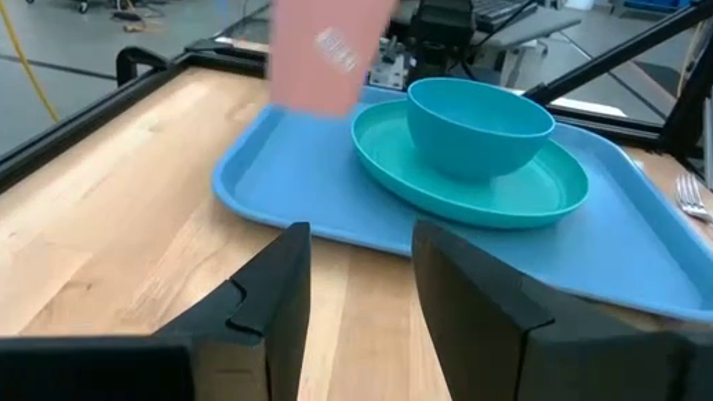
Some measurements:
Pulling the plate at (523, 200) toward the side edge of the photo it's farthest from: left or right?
left
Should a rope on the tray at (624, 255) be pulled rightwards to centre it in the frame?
no
